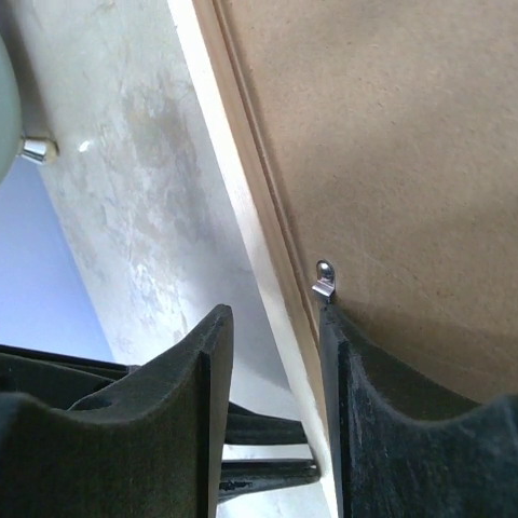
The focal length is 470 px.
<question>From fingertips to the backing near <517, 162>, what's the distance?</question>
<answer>Approx. 0.084 m</answer>
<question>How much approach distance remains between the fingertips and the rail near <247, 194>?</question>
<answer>Approx. 0.032 m</answer>
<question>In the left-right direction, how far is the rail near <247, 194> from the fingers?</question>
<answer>0.009 m left</answer>
